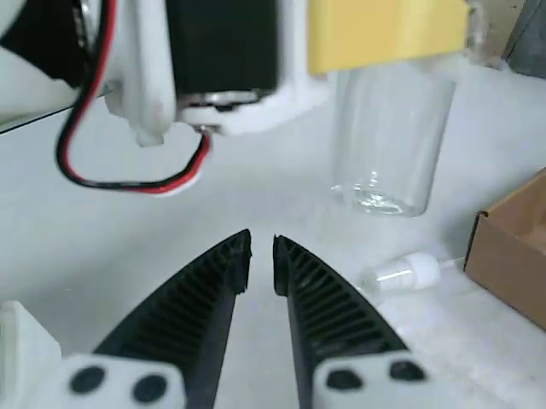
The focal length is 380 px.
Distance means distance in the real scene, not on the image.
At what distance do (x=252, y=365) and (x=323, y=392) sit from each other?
16.9cm

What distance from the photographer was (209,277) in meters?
0.113

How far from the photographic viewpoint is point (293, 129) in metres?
0.431

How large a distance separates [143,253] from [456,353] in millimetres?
236

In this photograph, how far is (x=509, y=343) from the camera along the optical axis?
0.718ft

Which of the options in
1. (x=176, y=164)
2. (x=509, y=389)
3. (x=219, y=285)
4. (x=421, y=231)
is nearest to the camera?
(x=219, y=285)

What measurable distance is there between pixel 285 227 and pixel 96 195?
0.665ft

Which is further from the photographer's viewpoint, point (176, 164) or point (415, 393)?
point (176, 164)

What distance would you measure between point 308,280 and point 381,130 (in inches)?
12.60

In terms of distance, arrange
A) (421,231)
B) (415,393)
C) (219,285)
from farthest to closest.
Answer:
(421,231), (219,285), (415,393)

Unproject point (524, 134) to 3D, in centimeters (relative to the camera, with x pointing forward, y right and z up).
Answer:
(36.2, 22.9, 6.6)

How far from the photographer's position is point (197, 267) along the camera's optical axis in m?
0.116

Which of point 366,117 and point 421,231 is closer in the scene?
point 421,231

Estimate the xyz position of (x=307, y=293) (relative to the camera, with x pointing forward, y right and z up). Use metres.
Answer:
(0.109, 0.008, -0.025)

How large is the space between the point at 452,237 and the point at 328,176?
0.122 metres

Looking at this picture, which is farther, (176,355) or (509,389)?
(509,389)

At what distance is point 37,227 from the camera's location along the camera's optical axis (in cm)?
35.9

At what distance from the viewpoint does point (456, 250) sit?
0.274 meters

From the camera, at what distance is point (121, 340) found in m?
0.086

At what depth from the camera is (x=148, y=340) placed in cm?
8.8

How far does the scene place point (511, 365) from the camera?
0.210 m

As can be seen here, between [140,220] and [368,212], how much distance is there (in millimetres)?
202

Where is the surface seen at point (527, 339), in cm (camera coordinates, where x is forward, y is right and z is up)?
(21.9, 14.1, -7.7)
